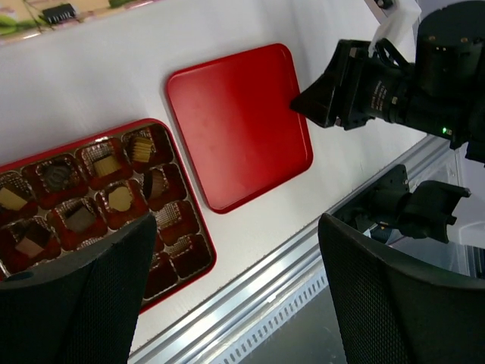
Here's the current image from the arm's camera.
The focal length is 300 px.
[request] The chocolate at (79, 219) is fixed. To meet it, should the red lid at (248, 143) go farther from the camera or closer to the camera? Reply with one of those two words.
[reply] closer
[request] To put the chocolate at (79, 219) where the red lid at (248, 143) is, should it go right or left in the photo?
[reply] right
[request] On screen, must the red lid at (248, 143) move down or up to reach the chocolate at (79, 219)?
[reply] down
